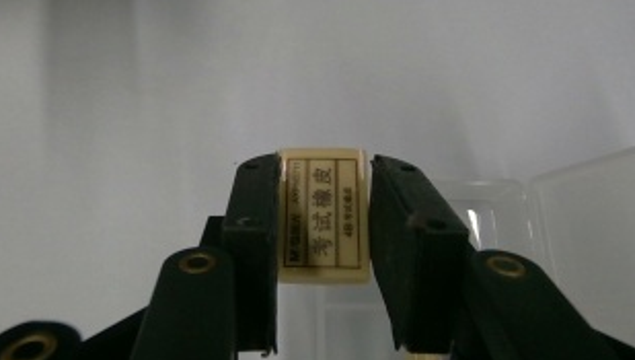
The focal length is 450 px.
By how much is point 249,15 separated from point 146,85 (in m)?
0.056

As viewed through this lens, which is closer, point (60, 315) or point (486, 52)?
point (60, 315)

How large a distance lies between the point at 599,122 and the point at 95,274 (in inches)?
8.25

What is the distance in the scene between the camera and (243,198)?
0.259ft

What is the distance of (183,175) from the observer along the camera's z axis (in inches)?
6.76

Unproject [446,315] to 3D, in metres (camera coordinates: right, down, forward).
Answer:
(0.020, 0.021, 0.074)

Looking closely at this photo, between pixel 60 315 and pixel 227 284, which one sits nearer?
pixel 227 284

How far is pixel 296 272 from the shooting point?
9.0 cm

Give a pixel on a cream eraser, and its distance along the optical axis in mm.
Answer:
(319,210), 92 mm

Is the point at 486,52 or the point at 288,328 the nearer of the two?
the point at 288,328

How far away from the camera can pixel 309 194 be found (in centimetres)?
9.3

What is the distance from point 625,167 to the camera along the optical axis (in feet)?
0.503

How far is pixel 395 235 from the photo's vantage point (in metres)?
0.077

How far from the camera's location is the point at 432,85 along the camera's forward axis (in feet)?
0.637

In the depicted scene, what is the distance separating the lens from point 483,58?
201 millimetres

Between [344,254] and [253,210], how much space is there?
23 millimetres

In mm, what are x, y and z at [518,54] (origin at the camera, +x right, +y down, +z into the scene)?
(89, -56, 203)
